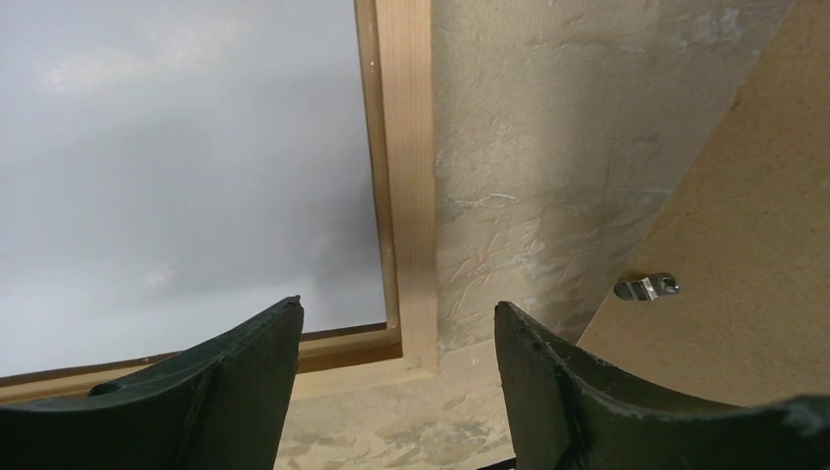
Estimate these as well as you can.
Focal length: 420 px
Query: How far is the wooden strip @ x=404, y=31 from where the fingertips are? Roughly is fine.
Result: Approximately 9cm.
